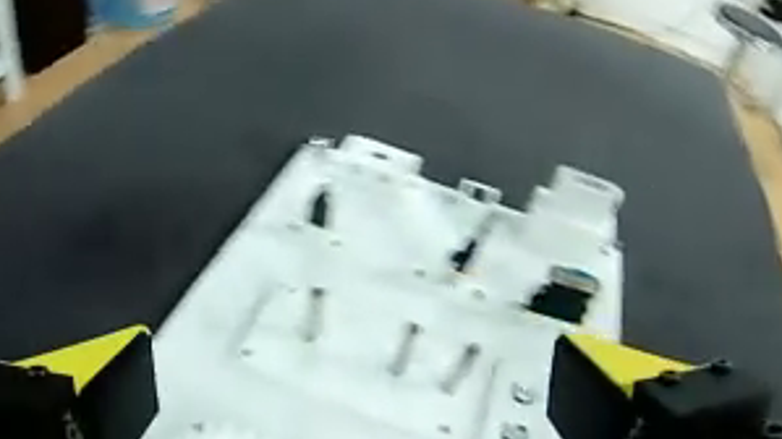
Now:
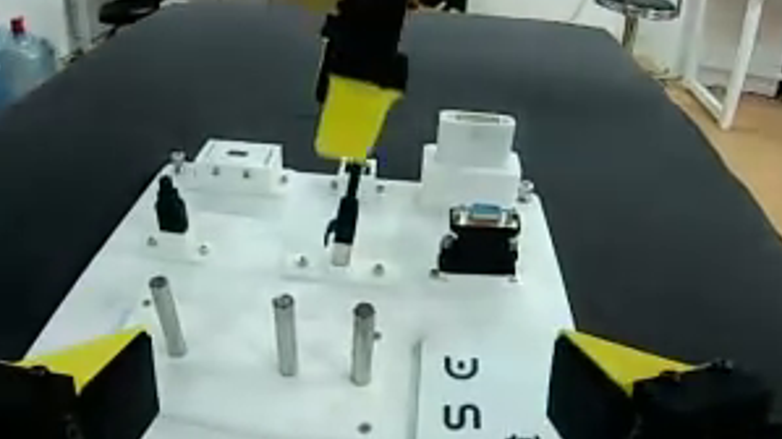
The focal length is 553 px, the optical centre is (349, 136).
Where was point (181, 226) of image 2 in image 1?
[324, 221]
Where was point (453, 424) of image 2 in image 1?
[507, 438]
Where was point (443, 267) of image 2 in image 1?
[531, 307]
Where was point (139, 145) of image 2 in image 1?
[279, 119]
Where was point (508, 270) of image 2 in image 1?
[578, 320]
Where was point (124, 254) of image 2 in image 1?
[264, 236]
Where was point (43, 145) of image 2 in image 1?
[189, 91]
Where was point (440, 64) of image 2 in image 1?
[563, 83]
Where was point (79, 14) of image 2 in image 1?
out of view
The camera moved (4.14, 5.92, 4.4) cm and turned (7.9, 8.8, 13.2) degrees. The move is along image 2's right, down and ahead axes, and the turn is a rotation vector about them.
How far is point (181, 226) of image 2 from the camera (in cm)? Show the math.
Same point in image 1: (324, 221)
Lens distortion: small
Without the rotation = (324, 221) rotated by (-7.9, -8.8, -13.2) degrees = (266, 317)
Disparity in y = 317 - 226 = 91 px
Pixels from centre = 317 - 136 = 181 px
Depth = (focal length * move down - pixels from centre * move ahead) / disparity = (553 * 5.92 - 181 * 4.4) / 91 = (3273.76 - 796.4) / 91 = 2477.36 / 91 = 27.2 cm
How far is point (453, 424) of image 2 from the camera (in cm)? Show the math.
Same point in image 1: (507, 438)
Lens distortion: too large to triangulate
Depth by eye ~ 19.1 cm
